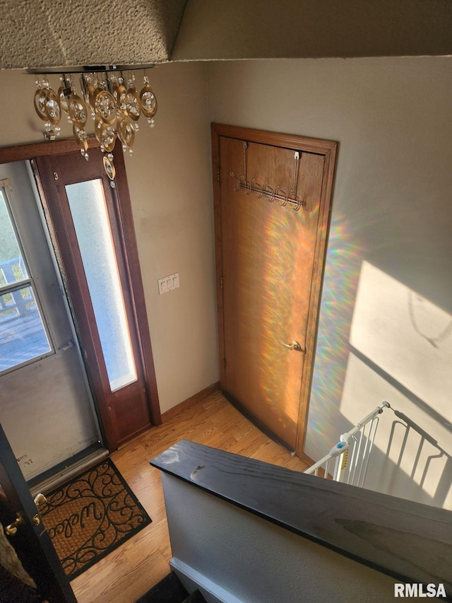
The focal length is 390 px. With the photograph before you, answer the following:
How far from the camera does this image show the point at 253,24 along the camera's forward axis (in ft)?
1.16

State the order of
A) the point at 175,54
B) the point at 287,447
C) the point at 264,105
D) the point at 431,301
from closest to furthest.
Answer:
the point at 175,54
the point at 431,301
the point at 264,105
the point at 287,447

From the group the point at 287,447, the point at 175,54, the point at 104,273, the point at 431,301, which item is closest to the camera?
the point at 175,54

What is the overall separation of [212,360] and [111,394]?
881 mm

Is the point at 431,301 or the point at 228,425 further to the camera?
the point at 228,425

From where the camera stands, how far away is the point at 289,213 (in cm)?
213

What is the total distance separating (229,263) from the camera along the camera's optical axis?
2.71m

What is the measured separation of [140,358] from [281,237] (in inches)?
50.4

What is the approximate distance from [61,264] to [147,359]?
2.97 feet

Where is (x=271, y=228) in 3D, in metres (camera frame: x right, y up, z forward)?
(0.26, 0.42, 2.28)

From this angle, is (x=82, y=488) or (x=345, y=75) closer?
(x=345, y=75)

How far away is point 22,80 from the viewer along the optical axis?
5.75ft

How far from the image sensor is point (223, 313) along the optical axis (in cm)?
296

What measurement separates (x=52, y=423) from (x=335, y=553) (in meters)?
2.22

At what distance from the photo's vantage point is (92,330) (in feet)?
7.89

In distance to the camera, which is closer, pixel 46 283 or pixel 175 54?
pixel 175 54

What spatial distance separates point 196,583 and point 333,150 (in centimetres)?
185

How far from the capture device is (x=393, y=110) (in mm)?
1502

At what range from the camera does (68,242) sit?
2.12 metres

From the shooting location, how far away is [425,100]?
1390mm

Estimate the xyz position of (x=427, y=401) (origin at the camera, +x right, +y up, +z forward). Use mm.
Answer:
(905, -450, 1758)

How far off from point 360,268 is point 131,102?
125 cm

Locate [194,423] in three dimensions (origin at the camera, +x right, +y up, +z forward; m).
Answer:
(-0.25, -0.96, 3.07)
